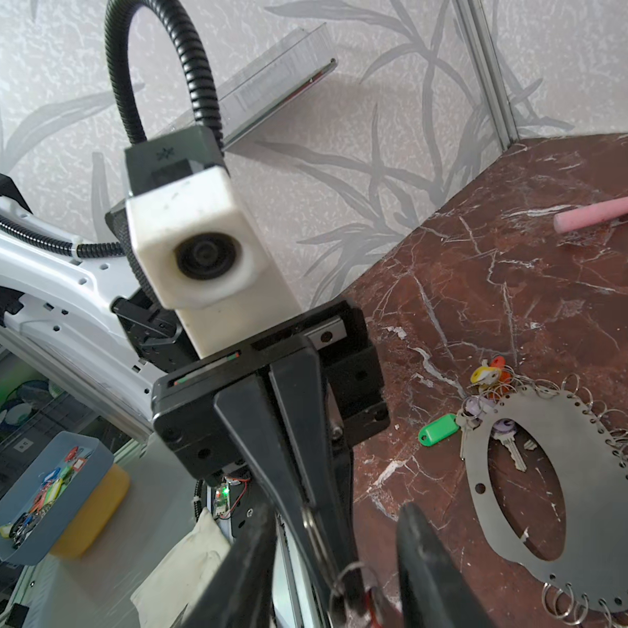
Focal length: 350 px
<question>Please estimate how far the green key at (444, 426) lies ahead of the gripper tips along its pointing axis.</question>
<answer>231mm</answer>
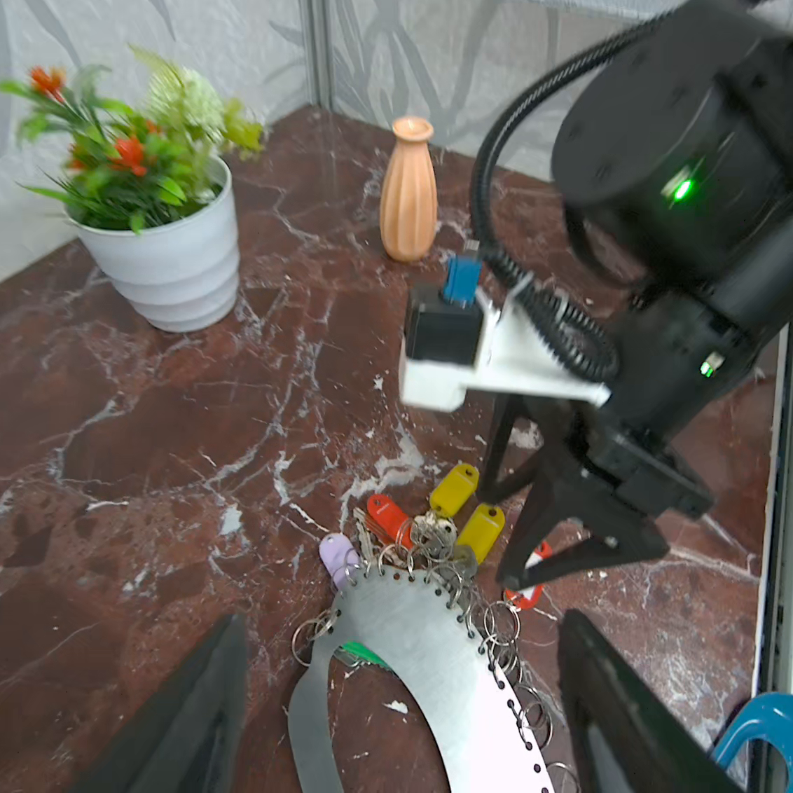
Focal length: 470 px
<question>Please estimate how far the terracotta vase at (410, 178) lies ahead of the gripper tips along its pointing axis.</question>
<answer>425mm</answer>
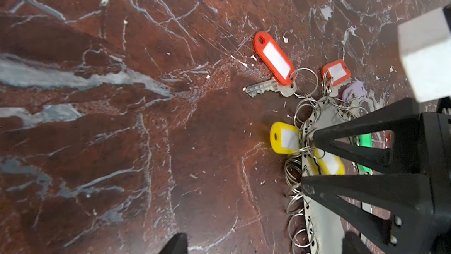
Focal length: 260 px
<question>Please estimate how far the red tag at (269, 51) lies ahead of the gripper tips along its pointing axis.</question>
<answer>141mm</answer>
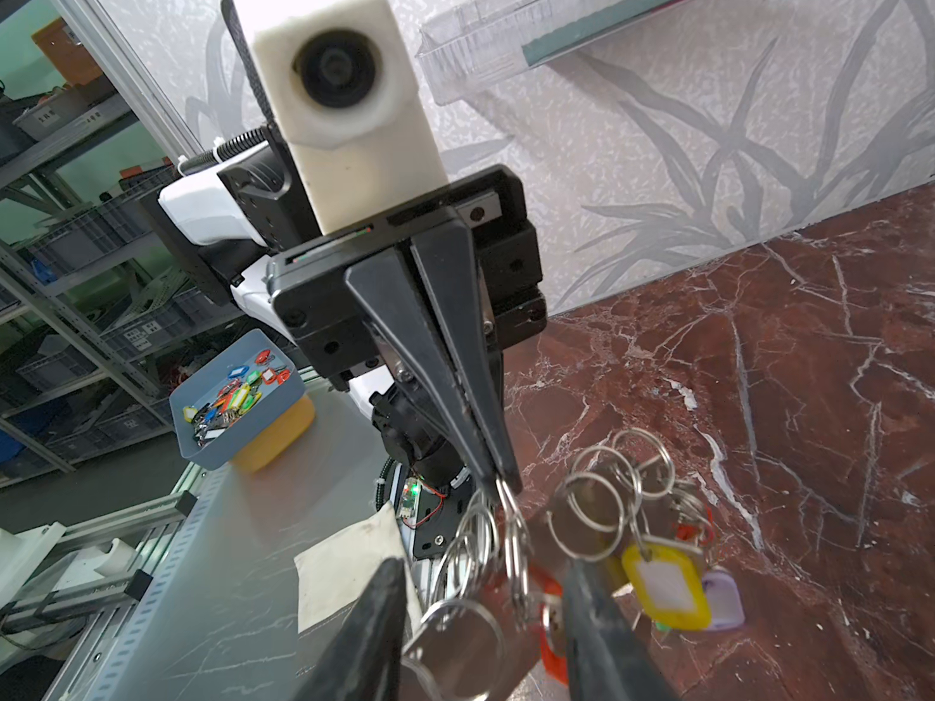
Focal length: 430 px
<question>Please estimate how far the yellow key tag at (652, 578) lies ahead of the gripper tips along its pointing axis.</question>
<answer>9mm</answer>
